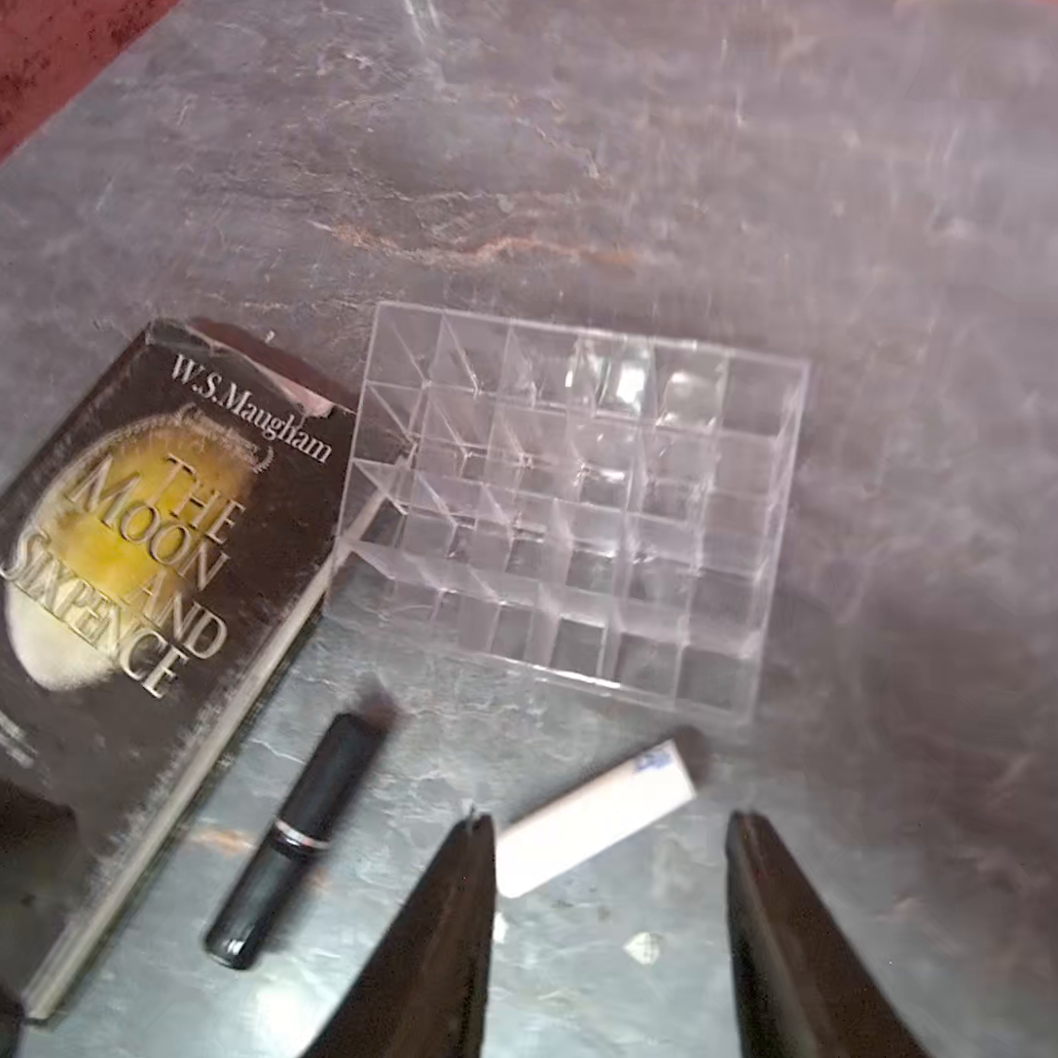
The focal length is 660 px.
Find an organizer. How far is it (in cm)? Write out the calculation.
Position in the image: (569, 477)
Opposite edges: (348, 472), (779, 543)
Size in the image = √((779 − 348)² + (543 − 472)²) = 437 px
Actual size ≈ 17.1 cm
Distance from the camera = focal length × actual size / size in the image = 660 × 17.1 / 437 = 25.8 cm
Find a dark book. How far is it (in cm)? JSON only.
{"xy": [96, 635], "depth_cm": 24.7}
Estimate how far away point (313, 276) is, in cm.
32.9
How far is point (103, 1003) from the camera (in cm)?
21.7
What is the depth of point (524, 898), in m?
0.218
